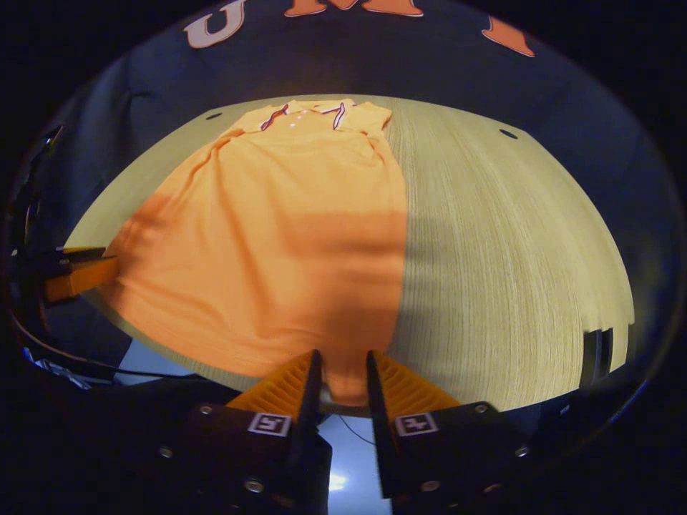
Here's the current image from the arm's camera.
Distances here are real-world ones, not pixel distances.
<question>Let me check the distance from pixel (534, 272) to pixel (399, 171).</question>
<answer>about 19 centimetres</answer>
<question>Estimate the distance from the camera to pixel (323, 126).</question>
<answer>about 32 centimetres</answer>
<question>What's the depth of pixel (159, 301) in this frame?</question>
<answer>about 15 centimetres</answer>
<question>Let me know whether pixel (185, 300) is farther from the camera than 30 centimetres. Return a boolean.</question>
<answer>false</answer>
